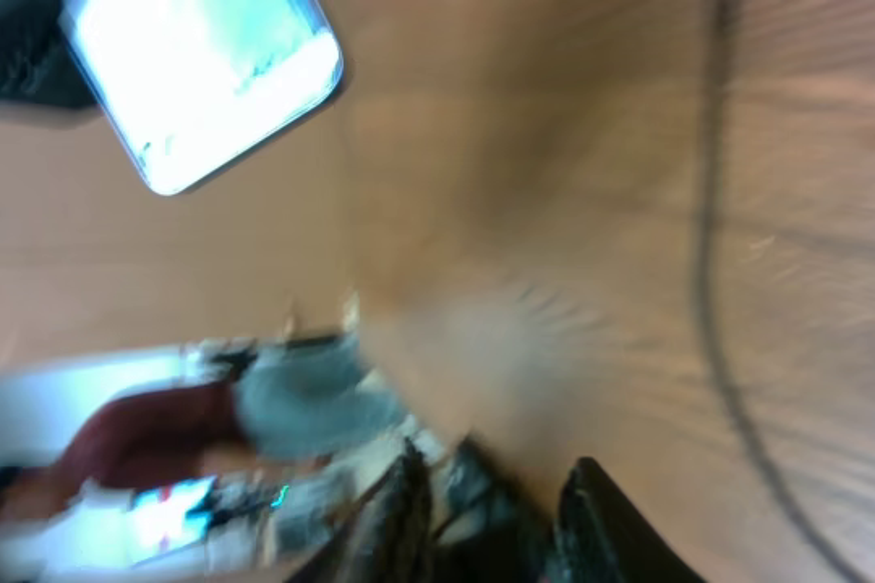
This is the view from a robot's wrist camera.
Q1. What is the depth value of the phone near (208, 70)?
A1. 15.9 centimetres.

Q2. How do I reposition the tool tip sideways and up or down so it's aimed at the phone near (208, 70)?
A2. Left by 9.3 centimetres, up by 6.6 centimetres.

